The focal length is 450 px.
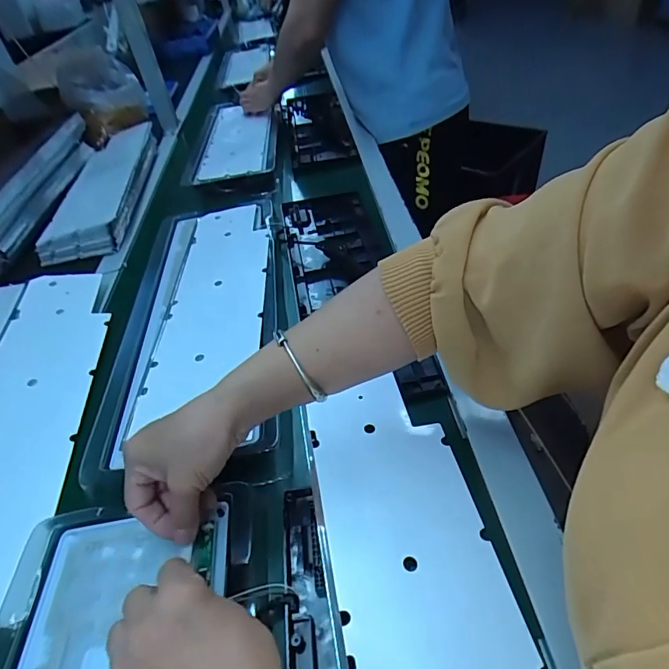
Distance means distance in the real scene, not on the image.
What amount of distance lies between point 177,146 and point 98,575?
0.983m

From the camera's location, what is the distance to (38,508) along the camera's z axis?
1.310 ft

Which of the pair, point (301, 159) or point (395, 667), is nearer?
point (395, 667)

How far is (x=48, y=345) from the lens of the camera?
524mm

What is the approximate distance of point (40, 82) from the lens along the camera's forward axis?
1.369 m

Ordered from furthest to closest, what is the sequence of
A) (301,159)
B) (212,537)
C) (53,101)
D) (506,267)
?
(53,101), (301,159), (212,537), (506,267)

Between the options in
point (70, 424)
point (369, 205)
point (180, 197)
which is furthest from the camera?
point (180, 197)

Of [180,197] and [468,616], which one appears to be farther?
[180,197]

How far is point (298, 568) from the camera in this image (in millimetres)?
336

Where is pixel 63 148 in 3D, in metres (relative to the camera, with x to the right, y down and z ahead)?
(-0.552, -0.379, 0.920)

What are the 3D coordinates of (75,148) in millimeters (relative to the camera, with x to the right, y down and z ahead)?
(-552, -396, 964)

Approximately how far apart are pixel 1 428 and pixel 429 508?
422 mm

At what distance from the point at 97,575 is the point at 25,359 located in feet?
0.945

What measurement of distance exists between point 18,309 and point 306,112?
77.2cm

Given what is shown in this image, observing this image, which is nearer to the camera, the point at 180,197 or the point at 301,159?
the point at 180,197

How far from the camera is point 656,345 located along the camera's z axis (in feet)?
0.596

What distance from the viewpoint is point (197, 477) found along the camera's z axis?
298 mm

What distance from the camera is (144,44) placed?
3.231 feet

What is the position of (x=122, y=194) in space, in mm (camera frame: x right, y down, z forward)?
(-348, -229, 742)

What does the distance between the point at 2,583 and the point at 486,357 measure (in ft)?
1.341

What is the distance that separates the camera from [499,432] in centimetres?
39.5

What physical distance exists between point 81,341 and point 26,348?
56 mm

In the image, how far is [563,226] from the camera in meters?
0.228
